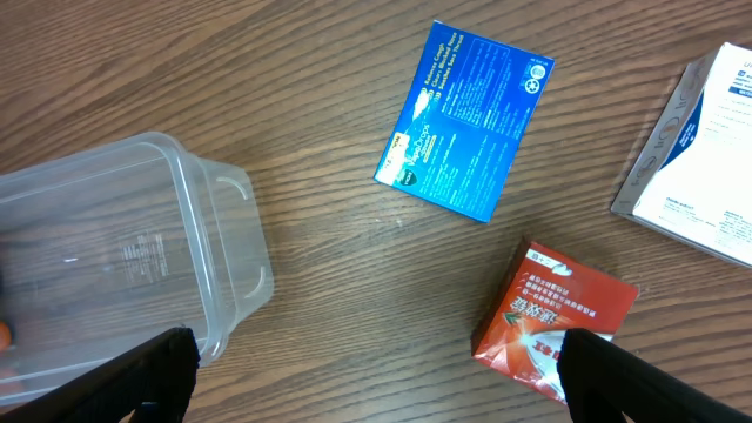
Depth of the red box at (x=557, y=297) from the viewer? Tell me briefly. 9.4 inches from the camera.
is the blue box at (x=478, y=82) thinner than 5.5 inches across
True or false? True
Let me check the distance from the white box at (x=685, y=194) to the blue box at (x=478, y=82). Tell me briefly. Roughly 5.4 inches.
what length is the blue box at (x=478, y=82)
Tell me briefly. 4.3 inches or so.
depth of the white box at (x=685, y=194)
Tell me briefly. Close to 8.7 inches.
